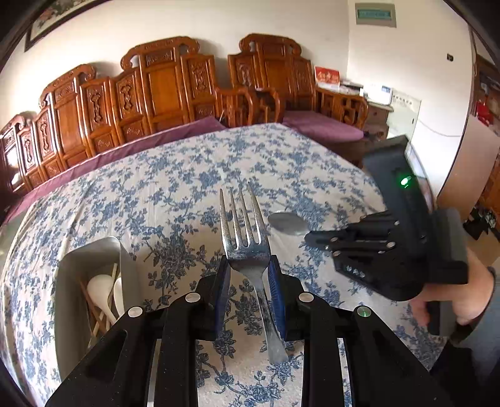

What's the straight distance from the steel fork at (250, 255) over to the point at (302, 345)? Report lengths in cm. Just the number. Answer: 13.7
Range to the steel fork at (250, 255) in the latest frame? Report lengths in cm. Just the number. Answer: 11.7
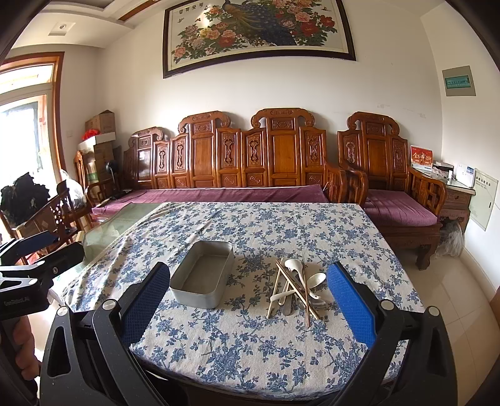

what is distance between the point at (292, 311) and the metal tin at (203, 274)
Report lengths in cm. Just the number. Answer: 26.1
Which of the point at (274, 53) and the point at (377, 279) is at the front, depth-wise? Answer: point at (377, 279)
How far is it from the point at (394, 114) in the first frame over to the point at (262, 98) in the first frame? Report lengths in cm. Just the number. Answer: 127.9
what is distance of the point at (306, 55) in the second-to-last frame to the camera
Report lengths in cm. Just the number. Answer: 115.3
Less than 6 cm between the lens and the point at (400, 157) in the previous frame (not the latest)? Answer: no
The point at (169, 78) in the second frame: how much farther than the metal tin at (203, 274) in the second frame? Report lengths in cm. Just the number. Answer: 96.3
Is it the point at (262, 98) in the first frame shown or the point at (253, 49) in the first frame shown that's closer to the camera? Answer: point at (262, 98) in the first frame shown
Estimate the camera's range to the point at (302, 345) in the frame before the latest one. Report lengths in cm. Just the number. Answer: 16.5
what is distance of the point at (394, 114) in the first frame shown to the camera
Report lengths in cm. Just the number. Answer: 115.4
